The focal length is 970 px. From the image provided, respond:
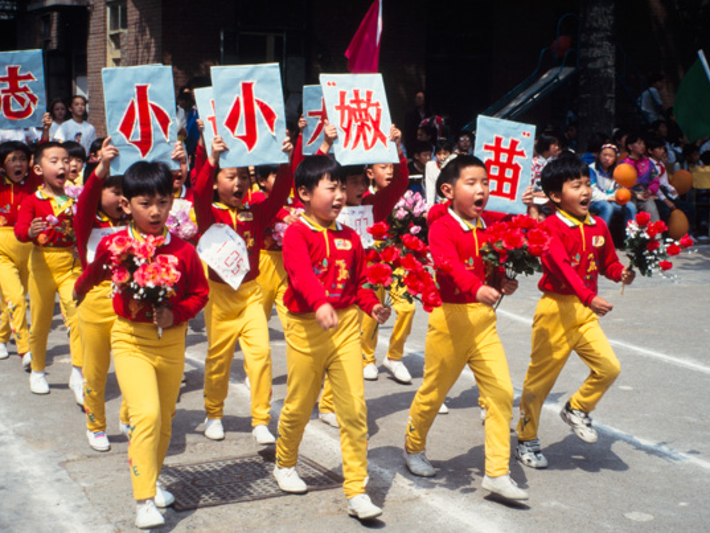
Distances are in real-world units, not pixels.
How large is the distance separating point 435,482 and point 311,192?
5.97ft

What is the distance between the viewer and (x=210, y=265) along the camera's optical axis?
240 inches

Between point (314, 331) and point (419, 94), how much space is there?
541 inches

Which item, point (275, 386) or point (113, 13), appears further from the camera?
point (113, 13)

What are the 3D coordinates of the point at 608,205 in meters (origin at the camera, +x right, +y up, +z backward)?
(3.81, 0.91, -14.57)

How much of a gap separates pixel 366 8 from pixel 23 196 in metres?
13.1

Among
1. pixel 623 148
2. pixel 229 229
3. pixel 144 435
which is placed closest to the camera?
pixel 144 435

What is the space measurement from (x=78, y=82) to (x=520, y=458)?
19.9m

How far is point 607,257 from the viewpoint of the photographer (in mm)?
6118

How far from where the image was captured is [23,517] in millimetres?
5038

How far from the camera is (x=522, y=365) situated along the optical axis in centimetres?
830

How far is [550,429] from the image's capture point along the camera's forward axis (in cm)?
672

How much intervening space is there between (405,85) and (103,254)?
15973 millimetres

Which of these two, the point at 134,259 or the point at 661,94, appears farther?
the point at 661,94

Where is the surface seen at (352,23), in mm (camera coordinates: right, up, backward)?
(-55, 5008, -19984)

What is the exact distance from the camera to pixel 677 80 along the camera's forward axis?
2326 cm

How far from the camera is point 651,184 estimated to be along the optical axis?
14.9 m

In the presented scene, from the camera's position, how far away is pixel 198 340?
939 centimetres

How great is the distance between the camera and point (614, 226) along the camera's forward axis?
14.7 m

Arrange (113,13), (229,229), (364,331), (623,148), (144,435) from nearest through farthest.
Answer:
1. (144,435)
2. (229,229)
3. (364,331)
4. (623,148)
5. (113,13)

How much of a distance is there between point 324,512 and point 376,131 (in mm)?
2814

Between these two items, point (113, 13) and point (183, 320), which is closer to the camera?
point (183, 320)

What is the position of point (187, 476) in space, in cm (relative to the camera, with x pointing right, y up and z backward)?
(-98, -123, -567)
